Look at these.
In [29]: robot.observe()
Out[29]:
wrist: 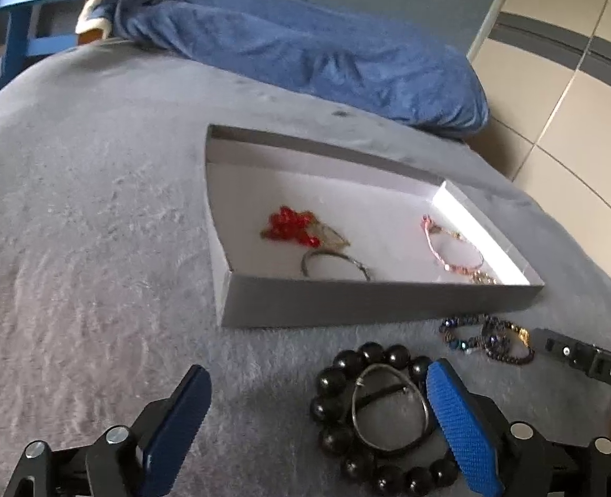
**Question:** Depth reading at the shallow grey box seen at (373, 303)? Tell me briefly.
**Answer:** Close to 16.7 cm.

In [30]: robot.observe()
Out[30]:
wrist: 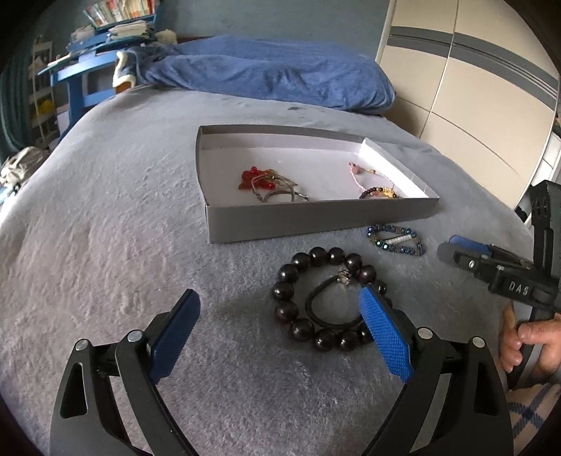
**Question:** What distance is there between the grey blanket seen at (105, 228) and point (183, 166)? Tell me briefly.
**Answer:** Just about 12.8 cm.

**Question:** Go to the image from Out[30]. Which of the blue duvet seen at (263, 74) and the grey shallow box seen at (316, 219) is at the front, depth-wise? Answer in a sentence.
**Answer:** The grey shallow box is closer to the camera.

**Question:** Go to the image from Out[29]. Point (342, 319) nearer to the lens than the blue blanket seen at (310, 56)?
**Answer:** Yes.

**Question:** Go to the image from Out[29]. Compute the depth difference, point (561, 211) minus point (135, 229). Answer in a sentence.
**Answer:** My estimate is 95.5 cm.

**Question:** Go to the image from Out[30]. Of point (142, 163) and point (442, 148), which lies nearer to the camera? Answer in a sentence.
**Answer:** Pretty sure it's point (142, 163).

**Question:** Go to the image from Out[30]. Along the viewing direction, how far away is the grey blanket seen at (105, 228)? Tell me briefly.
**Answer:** Somewhere near 14.7 cm.

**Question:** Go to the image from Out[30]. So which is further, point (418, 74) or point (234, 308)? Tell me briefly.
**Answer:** Point (418, 74).

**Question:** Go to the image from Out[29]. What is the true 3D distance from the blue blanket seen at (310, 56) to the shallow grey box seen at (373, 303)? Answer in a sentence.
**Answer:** I'd say 92.4 cm.

